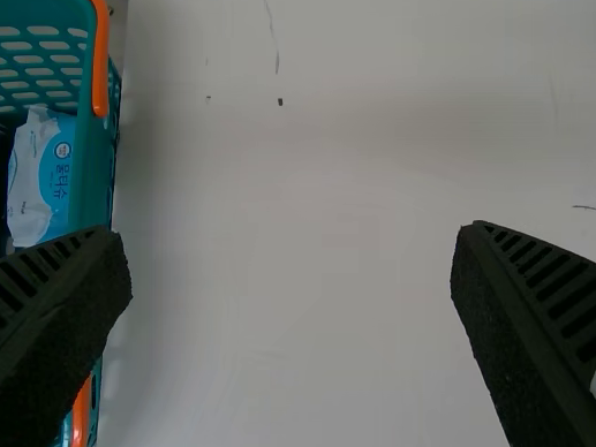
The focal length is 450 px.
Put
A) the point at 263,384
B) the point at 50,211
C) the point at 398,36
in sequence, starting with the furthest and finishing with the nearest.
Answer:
the point at 50,211
the point at 398,36
the point at 263,384

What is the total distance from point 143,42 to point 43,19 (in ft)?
0.237

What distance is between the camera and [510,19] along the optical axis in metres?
0.373

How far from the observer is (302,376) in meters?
0.316

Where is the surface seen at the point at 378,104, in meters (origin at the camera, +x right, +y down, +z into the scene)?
(0.065, -0.097, 0.357)

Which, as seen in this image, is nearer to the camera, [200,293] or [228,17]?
[200,293]

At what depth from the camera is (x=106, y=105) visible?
0.968 ft

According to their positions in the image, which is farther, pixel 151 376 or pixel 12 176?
pixel 12 176

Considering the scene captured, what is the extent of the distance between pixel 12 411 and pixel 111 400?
268 millimetres

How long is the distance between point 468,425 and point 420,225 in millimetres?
142

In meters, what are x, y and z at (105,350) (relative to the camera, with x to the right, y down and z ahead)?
(-0.132, 0.087, 0.319)

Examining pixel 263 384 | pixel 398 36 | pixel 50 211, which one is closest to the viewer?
pixel 263 384

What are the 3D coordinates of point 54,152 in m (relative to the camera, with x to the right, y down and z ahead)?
(-0.248, -0.073, 0.467)

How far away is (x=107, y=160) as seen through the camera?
0.324 metres

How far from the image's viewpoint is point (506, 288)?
8.7 centimetres

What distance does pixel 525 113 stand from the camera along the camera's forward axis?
355 millimetres

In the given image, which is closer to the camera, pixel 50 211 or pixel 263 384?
pixel 263 384

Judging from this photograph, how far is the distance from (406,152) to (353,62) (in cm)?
8.8

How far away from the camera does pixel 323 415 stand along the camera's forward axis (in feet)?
1.021

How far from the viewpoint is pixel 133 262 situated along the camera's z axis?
33.2cm

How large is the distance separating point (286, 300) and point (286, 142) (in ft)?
0.395

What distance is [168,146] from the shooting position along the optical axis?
0.350m

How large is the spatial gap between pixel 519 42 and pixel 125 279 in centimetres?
38.5
